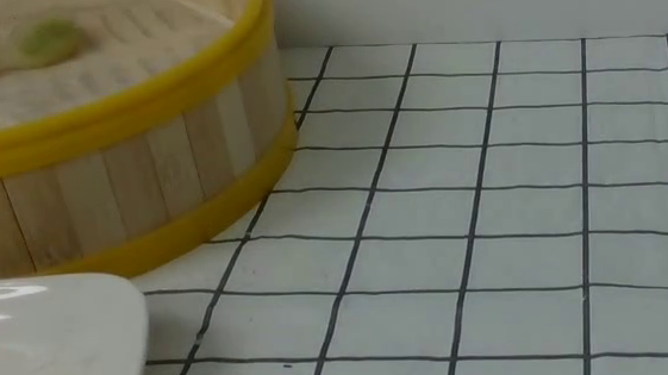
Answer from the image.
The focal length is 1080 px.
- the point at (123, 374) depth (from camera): 14.4 in
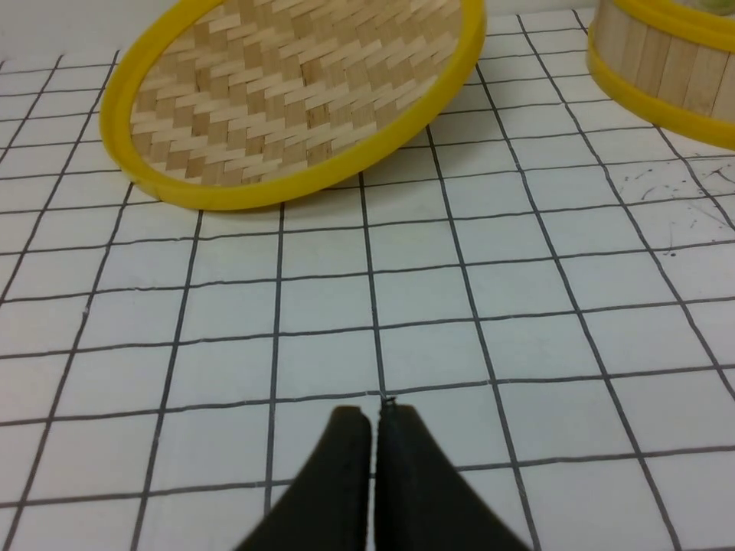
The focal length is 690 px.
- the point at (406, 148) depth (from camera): 17.3 in
